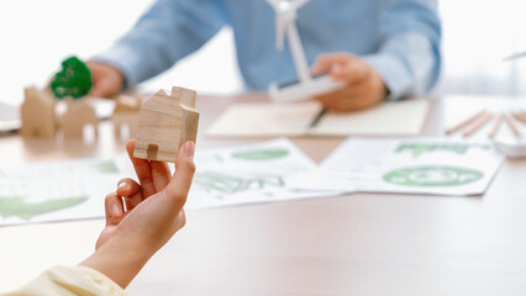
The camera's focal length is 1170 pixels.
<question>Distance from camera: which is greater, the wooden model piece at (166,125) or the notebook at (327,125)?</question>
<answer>the notebook</answer>
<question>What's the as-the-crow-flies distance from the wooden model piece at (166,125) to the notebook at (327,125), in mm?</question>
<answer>approx. 624 mm</answer>
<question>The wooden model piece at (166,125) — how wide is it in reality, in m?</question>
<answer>approx. 0.052 m</answer>
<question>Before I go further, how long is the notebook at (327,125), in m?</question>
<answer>approx. 0.304 m</answer>
